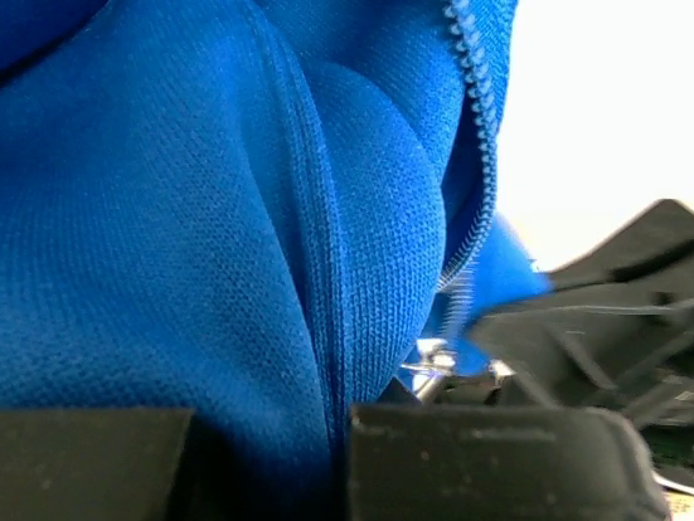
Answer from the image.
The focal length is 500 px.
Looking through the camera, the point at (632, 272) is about 214 millimetres away.
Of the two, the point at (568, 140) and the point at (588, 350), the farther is the point at (568, 140).
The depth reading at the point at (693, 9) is 512 millimetres.
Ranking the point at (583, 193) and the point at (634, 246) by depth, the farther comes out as the point at (583, 193).
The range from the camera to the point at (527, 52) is 637 millimetres.
